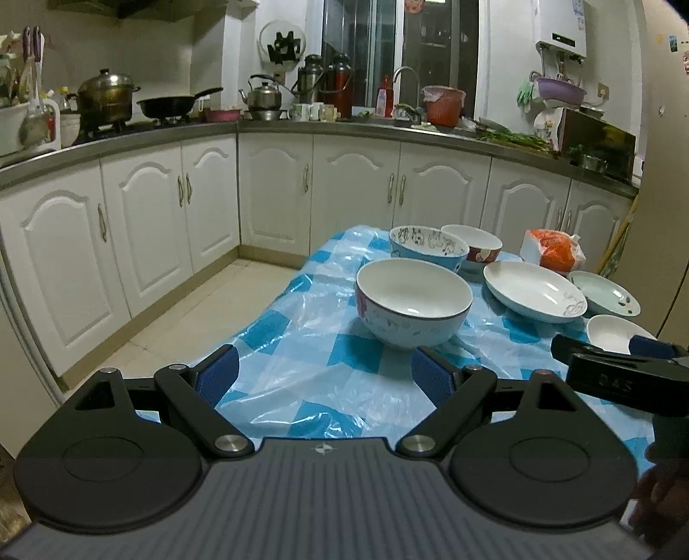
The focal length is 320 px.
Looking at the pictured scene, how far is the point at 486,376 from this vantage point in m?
0.088

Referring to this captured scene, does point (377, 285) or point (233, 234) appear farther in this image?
point (233, 234)

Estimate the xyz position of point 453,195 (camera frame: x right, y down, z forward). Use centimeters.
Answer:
(49.8, -31.5, 118.6)

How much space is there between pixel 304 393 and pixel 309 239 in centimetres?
125.5

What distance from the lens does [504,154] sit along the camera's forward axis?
104.8 cm

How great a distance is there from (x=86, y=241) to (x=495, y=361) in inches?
40.11

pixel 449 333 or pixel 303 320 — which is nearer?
pixel 449 333

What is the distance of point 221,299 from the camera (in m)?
1.305

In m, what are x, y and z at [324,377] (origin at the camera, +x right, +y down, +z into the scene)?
(-0.003, 0.084, 0.256)

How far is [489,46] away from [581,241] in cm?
111.7

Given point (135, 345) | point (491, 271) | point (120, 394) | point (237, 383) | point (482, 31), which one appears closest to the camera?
point (120, 394)

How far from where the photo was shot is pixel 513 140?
1.115 m

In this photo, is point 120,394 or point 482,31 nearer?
point 120,394

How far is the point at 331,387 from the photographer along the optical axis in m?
0.248

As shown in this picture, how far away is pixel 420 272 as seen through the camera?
1.136ft

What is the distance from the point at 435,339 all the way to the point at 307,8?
1.945 metres

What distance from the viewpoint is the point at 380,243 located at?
544 millimetres

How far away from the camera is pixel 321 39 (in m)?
1.528

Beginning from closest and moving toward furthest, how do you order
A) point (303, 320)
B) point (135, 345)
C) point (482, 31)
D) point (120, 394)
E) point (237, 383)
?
point (120, 394)
point (237, 383)
point (303, 320)
point (135, 345)
point (482, 31)

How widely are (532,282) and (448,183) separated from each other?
0.839 meters

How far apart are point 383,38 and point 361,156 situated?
926 mm

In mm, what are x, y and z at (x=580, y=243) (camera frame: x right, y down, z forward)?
(1105, -136, 1080)

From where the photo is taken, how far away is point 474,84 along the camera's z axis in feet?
4.691
